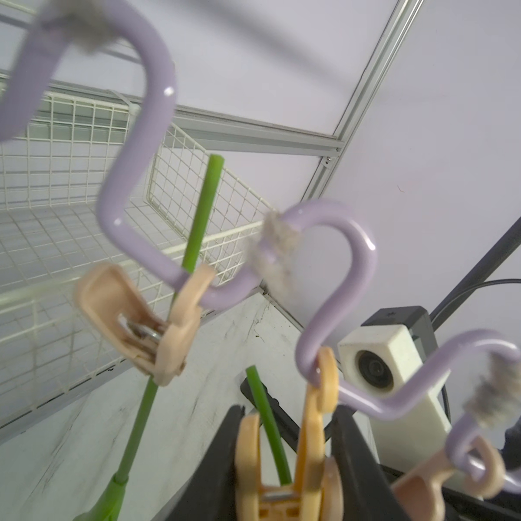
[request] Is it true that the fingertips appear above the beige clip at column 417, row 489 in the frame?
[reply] yes
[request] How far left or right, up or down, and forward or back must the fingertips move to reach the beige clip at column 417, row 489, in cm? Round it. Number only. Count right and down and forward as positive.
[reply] [+5, +3, +0]
